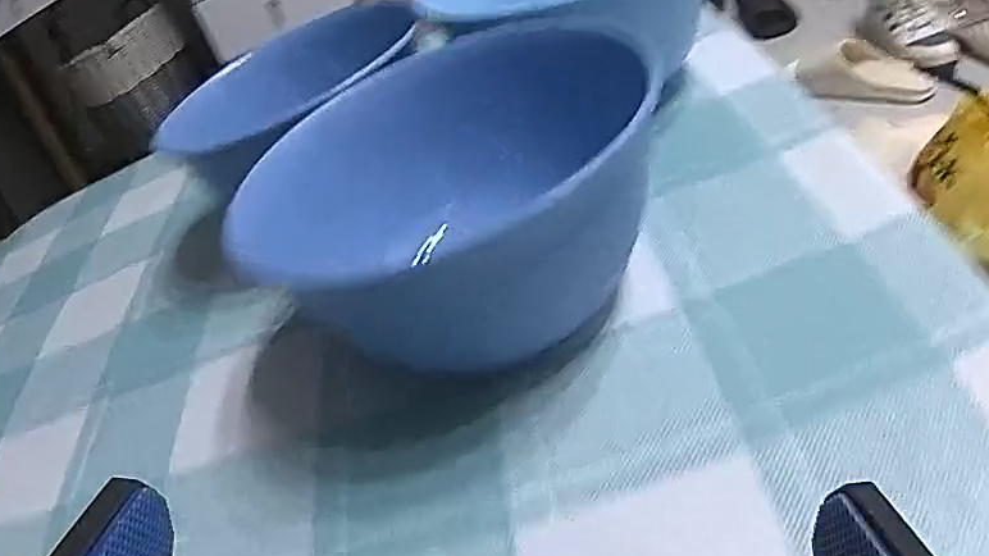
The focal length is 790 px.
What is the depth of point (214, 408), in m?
0.346
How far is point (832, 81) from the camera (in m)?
1.185
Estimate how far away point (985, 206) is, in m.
0.695
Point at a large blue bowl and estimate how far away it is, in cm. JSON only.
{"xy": [481, 190], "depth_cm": 35.4}
